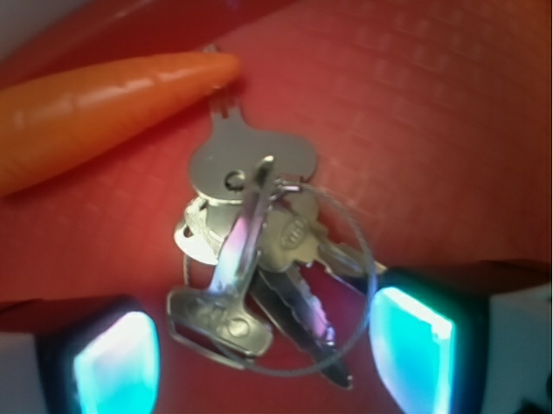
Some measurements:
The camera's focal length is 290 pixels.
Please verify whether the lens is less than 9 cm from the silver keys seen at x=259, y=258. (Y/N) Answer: Y
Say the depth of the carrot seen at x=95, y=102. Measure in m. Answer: 0.068 m
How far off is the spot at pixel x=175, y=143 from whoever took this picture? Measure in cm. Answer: 8.2 cm
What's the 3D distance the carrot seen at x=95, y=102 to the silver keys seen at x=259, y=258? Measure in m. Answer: 0.057 m
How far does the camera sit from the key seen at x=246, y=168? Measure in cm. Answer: 7.7 cm
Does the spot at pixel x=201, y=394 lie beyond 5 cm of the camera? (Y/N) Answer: Y
